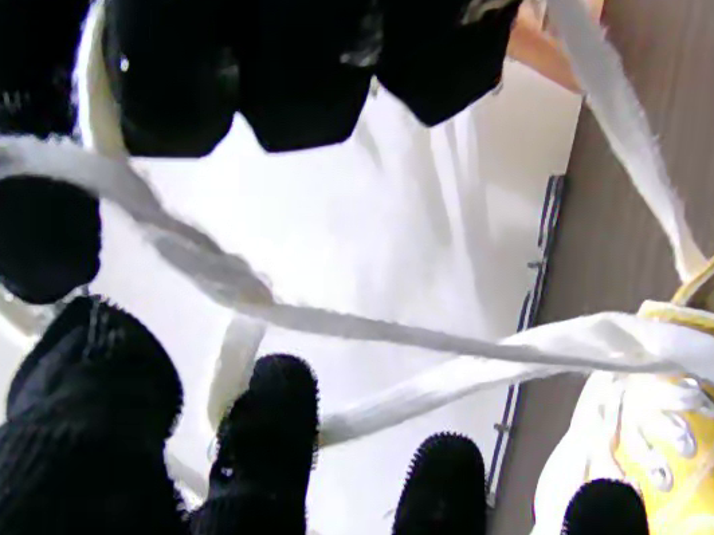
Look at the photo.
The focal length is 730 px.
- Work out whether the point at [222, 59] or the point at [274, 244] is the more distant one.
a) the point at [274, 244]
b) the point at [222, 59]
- a) the point at [274, 244]
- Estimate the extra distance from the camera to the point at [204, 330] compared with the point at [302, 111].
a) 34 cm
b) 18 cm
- a) 34 cm
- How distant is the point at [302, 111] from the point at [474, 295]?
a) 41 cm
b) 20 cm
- a) 41 cm
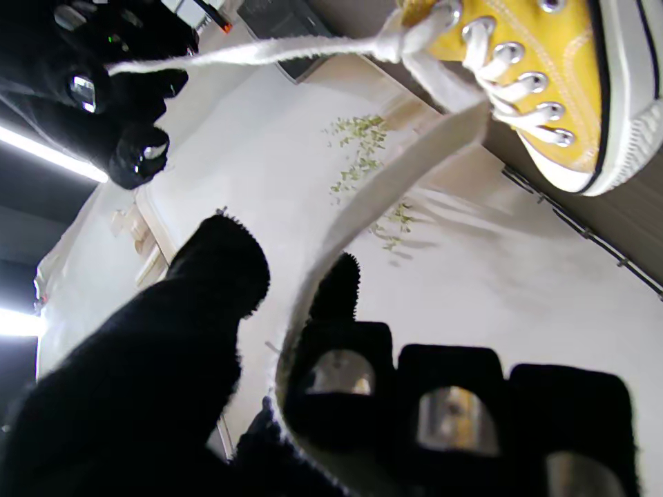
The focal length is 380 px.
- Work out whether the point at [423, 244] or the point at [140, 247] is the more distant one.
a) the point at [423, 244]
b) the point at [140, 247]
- b) the point at [140, 247]
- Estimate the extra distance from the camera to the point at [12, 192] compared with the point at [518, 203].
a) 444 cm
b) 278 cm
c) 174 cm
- b) 278 cm
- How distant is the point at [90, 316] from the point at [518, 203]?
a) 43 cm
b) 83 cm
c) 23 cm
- b) 83 cm
